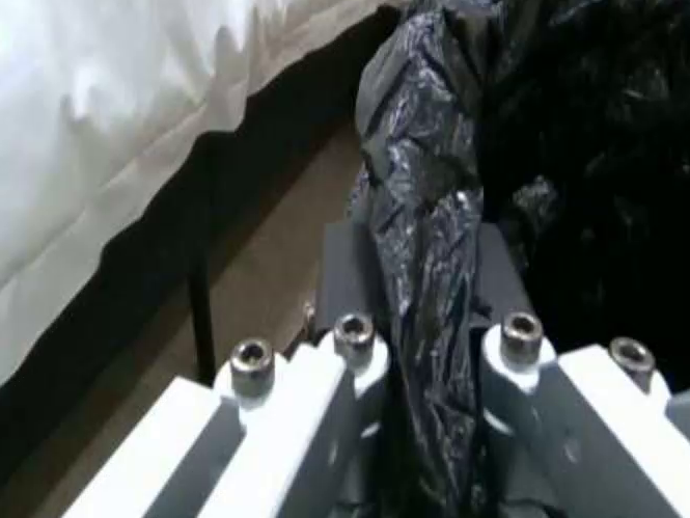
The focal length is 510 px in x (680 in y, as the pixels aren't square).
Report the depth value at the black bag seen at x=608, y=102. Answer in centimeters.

Approximately 16.4 centimetres.

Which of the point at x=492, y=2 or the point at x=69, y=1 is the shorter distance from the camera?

That's the point at x=492, y=2.

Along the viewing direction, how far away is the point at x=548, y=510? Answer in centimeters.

I'd say 9.0 centimetres.

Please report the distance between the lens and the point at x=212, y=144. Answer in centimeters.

The point at x=212, y=144 sits about 57.6 centimetres away.

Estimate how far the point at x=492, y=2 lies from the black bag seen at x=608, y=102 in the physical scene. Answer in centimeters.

~6.4 centimetres

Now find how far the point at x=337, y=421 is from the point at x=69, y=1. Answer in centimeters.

Looks like 30.9 centimetres.

